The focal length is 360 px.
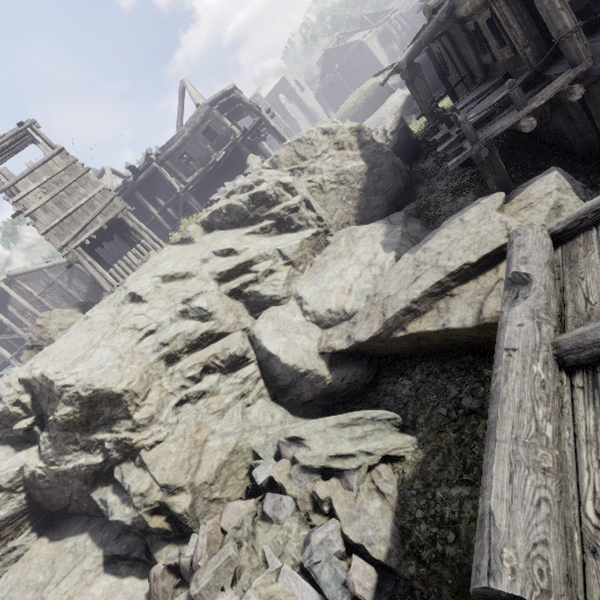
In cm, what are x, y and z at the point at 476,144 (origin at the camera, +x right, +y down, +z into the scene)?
(426, -380, 882)

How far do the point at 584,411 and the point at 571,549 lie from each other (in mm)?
1098

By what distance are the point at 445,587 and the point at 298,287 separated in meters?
8.02

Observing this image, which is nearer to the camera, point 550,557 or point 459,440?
point 550,557

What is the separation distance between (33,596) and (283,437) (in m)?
7.69

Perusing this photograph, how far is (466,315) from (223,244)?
26.4ft

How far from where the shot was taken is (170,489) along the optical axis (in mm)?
8152

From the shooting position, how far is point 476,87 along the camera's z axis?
13.8 meters

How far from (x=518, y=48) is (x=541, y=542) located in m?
11.5

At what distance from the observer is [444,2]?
12.9m

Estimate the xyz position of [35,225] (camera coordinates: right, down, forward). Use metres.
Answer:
(-12.16, -3.44, 15.98)

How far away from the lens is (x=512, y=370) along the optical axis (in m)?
3.48

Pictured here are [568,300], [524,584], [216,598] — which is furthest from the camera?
[216,598]

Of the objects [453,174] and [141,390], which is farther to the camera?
[453,174]

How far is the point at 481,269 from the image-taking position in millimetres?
7108

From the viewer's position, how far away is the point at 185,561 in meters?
7.64

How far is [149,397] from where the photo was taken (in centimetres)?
920

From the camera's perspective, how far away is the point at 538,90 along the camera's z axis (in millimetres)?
9148

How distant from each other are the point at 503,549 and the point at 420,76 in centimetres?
1595

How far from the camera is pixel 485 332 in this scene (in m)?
6.62

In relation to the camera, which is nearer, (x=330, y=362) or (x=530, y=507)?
(x=530, y=507)

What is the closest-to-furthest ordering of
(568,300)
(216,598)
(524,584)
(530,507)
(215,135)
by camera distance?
(524,584), (530,507), (568,300), (216,598), (215,135)

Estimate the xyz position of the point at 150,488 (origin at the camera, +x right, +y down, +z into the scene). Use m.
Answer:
(-3.39, 4.25, 8.22)
